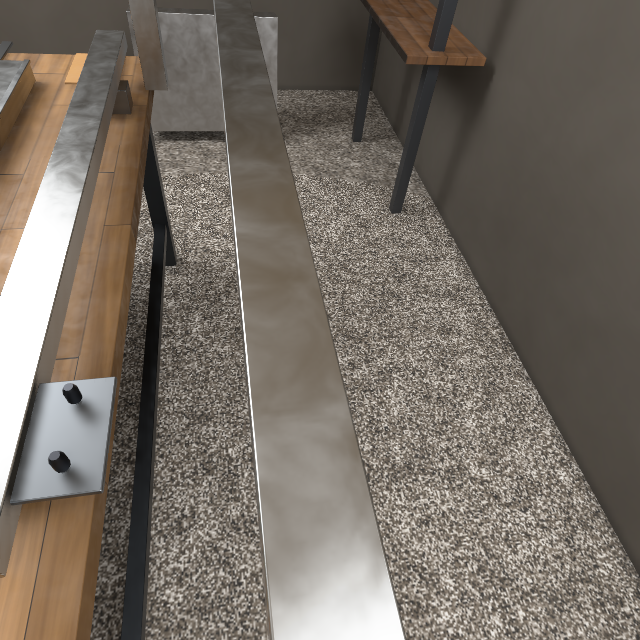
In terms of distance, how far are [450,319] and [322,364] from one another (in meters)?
1.67

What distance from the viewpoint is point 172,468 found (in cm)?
138.0

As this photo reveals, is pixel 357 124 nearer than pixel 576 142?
No

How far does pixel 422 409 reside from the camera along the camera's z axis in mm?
1590

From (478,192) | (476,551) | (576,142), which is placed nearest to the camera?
(476,551)

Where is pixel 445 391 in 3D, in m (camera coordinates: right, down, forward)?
(0.449, 0.256, 1.647)

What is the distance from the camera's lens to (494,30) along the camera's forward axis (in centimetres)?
177.4

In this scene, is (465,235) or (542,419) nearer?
(542,419)

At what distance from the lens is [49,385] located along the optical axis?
538 mm

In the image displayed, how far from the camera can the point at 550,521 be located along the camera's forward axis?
4.522 ft

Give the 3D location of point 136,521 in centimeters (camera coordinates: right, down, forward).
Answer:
(-42.7, 46.9, 107.1)

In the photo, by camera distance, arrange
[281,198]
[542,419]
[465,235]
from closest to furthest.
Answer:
[281,198]
[542,419]
[465,235]

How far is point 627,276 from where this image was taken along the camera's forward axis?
1.26 meters

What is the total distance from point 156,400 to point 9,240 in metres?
0.60

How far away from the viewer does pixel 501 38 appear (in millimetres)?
1734

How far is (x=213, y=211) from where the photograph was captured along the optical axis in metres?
2.20

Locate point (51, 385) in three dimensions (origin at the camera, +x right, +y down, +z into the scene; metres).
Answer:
(-0.314, 0.077, 0.538)

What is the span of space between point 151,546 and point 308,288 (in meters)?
1.19

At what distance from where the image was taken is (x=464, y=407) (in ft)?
5.29

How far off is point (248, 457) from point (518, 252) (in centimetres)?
122.3

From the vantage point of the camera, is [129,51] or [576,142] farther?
[129,51]

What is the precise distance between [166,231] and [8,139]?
740 millimetres

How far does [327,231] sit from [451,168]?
665mm
